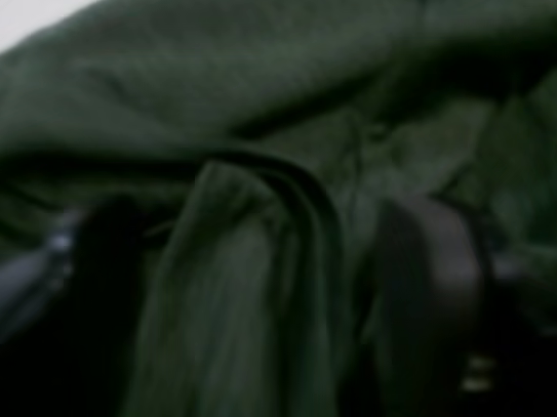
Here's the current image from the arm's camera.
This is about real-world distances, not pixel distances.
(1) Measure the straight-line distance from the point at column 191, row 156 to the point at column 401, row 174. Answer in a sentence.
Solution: The distance separating the point at column 191, row 156 and the point at column 401, row 174 is roughly 2.8 inches.
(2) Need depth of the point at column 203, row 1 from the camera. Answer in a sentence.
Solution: The distance from the camera to the point at column 203, row 1 is 7.0 inches.
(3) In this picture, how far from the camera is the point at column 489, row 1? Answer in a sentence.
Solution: Measured from the camera, the point at column 489, row 1 is 7.6 inches away.
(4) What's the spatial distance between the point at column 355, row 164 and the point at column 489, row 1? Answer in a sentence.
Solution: Between the point at column 355, row 164 and the point at column 489, row 1, the distance is 2.9 inches.
